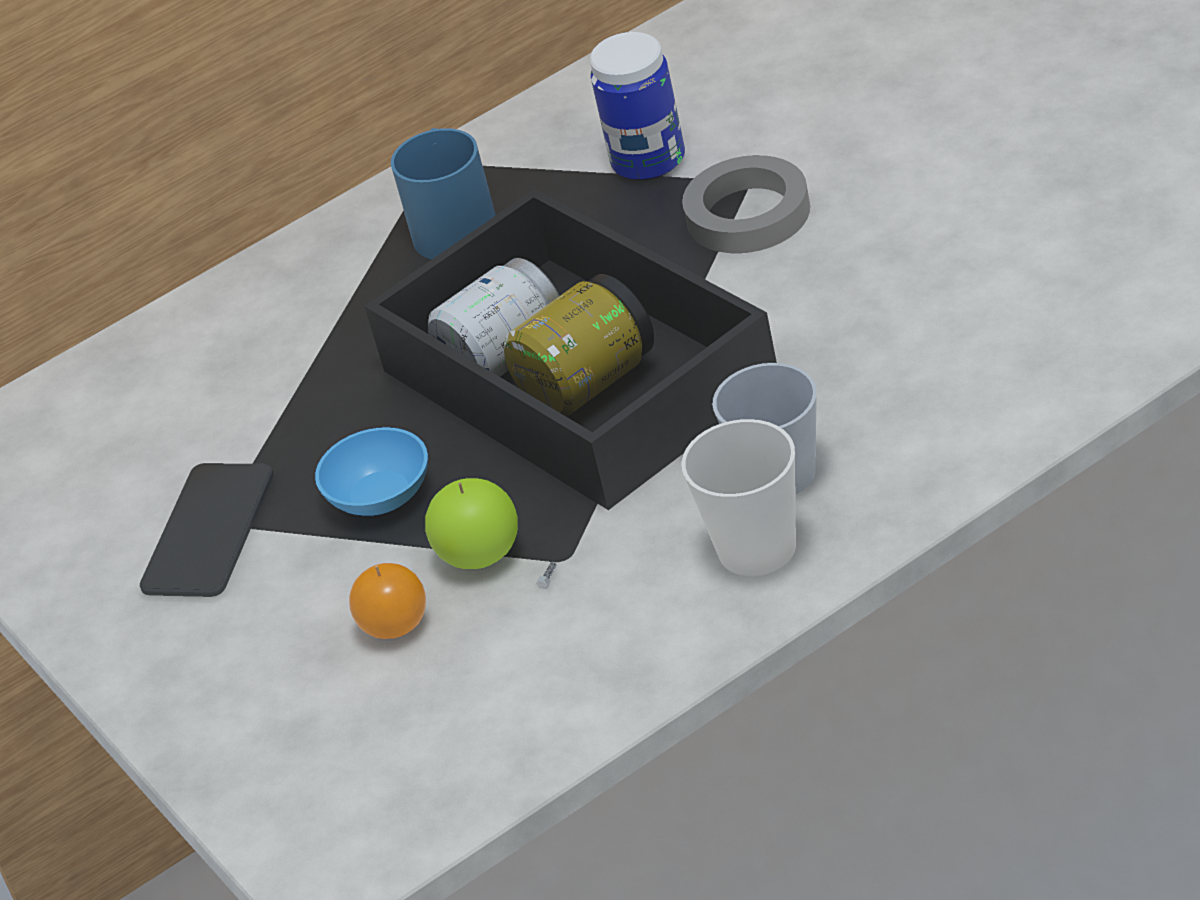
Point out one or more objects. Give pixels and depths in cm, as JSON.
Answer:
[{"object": "bolt", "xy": [546, 576], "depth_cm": 248.4}, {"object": "bowl", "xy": [372, 471], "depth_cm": 262.3}]

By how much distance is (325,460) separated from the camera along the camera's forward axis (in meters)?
2.60

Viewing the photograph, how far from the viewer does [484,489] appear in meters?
2.48

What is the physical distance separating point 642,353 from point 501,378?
0.14 meters

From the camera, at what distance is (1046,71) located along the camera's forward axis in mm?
2883

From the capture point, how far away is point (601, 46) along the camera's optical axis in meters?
2.83

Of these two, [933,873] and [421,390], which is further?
[933,873]

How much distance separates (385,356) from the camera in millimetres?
2708

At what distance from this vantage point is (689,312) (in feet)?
8.71

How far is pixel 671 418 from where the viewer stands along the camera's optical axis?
2.54 meters

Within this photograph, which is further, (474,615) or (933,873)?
(933,873)

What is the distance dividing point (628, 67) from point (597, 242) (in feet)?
0.60

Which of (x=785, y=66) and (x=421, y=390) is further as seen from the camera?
(x=785, y=66)

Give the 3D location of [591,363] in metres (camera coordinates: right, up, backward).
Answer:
(-0.007, 0.072, -2.589)

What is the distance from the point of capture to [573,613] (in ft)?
8.06

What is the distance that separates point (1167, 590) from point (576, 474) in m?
1.20

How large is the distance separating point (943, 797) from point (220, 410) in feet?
3.40

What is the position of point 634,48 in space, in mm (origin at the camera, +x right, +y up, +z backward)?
(31, 365, -2813)
